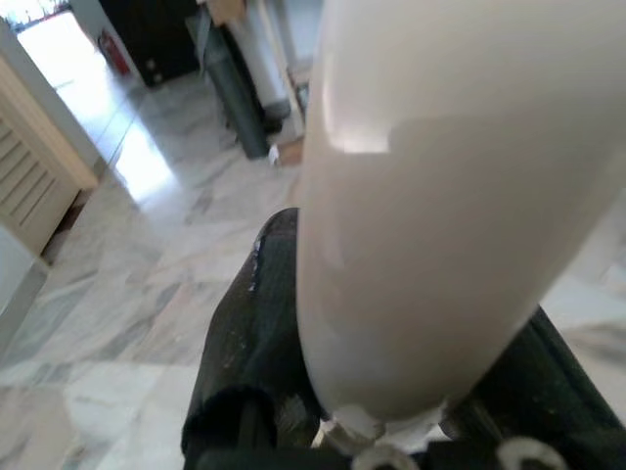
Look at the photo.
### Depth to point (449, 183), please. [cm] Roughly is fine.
Looks like 6 cm.

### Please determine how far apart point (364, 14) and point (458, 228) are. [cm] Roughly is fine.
Best guess: 4 cm.

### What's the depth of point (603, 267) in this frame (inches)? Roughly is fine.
Depth: 36 in.

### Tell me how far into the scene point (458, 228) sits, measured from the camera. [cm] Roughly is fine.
That's 6 cm.

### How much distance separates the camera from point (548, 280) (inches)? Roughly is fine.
The camera is 3 in from point (548, 280).

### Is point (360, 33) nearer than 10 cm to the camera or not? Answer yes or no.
yes

